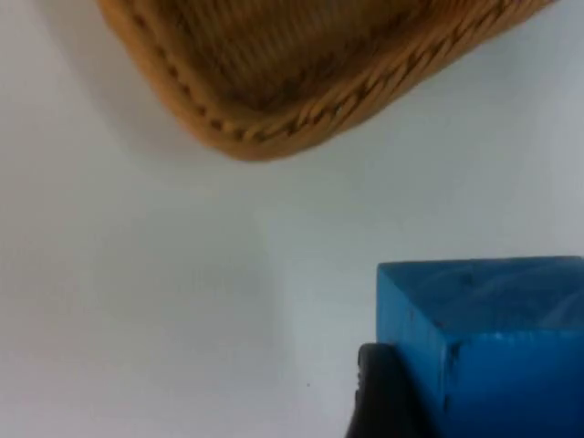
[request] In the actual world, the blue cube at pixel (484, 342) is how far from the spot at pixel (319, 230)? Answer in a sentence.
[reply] The distance from the blue cube at pixel (484, 342) to the spot at pixel (319, 230) is 184 mm.
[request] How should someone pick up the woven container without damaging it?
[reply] Lift it gently by its rim.
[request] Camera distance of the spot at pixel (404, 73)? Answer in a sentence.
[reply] From the look of it, the spot at pixel (404, 73) is 212 mm from the camera.
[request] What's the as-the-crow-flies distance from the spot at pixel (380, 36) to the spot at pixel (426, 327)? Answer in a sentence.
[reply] Between the spot at pixel (380, 36) and the spot at pixel (426, 327), the distance is 206 mm.
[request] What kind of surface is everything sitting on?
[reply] A plain, pale white or grey surface.
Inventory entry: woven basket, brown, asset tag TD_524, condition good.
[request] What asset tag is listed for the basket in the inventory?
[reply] The basket's asset tag is TD_524.
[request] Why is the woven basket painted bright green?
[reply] The woven basket isn't green; it is brown.
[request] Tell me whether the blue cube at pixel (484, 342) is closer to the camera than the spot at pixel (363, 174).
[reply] Yes
